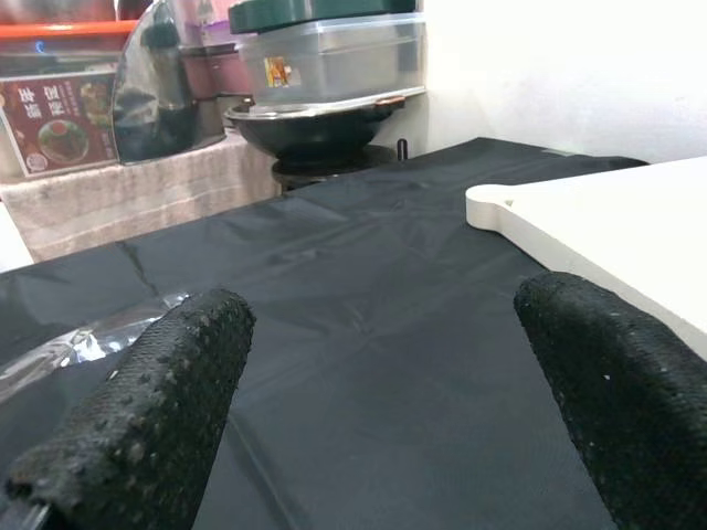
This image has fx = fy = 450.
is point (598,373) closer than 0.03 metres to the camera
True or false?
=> False.
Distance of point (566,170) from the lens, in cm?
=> 66.3
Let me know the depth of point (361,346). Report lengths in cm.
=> 33.7
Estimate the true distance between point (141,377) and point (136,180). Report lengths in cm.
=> 103.7
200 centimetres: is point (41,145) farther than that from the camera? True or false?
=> False.
